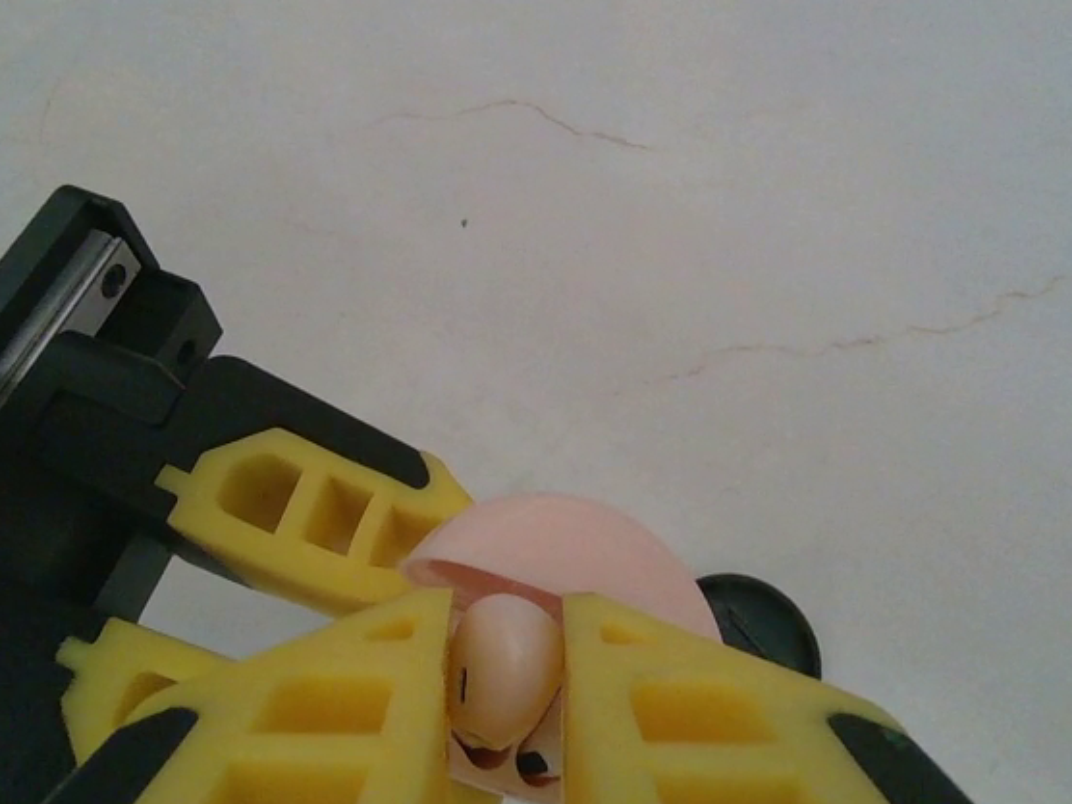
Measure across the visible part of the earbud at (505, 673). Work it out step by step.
True span: about 1.7 cm
Edges: (505, 594), (505, 749)
Span in pixels = 749 - 594 = 155 px
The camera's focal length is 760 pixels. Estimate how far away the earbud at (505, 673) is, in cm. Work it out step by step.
Distance from the camera = focal length * true span / span in pixels = 760 * 1.7 / 155 = 8.3 cm
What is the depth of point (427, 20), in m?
0.39
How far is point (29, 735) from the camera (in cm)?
9.8
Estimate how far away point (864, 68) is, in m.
0.33
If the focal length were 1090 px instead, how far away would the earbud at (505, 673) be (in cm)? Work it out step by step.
Distance from the camera = focal length * true span / span in pixels = 1090 * 1.7 / 155 = 12.0 cm
